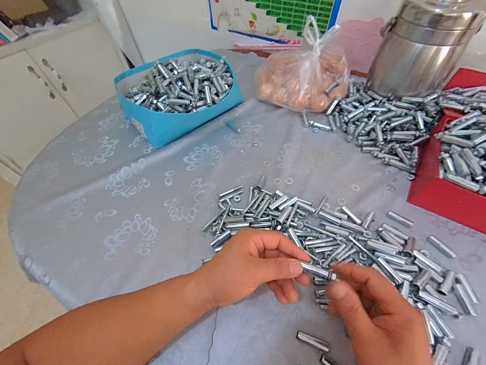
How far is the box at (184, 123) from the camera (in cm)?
55.8
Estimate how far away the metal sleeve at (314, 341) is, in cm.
27.6
